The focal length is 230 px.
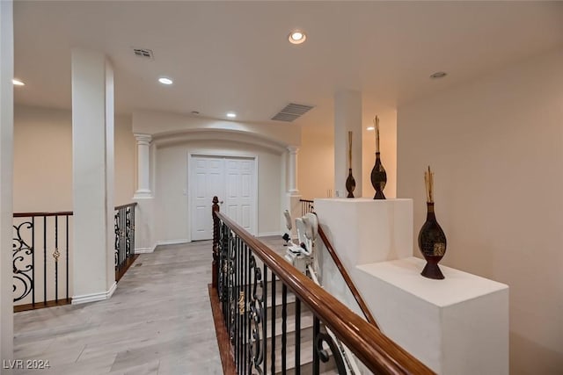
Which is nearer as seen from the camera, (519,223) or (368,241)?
(368,241)

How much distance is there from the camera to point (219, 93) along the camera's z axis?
348 centimetres

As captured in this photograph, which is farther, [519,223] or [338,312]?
[519,223]

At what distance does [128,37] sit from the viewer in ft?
7.16

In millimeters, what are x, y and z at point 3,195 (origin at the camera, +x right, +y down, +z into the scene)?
(-1485, 42, 1211)

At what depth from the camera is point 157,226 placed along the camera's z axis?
15.6ft

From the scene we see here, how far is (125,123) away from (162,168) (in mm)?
1073

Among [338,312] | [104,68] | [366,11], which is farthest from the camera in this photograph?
[104,68]

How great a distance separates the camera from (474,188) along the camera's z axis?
124 inches

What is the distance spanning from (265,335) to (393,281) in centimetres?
117

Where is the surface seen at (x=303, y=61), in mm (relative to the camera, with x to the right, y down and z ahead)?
(259, -1462, 2621)

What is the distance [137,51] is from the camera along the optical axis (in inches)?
94.7

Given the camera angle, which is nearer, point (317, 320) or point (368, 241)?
point (317, 320)

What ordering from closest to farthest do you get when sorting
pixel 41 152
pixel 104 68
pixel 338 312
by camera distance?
pixel 338 312 → pixel 104 68 → pixel 41 152

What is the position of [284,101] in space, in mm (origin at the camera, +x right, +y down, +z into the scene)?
(52, -1469, 3869)

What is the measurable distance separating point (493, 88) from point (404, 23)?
1.87 meters

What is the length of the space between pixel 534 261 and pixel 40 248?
719cm

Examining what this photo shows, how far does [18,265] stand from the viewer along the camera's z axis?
12.4ft

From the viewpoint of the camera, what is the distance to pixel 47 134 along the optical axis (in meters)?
4.04

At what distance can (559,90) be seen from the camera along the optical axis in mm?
2441

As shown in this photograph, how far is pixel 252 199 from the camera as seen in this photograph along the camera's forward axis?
18.3 ft

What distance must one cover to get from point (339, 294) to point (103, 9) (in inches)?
130

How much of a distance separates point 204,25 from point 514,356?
503 centimetres
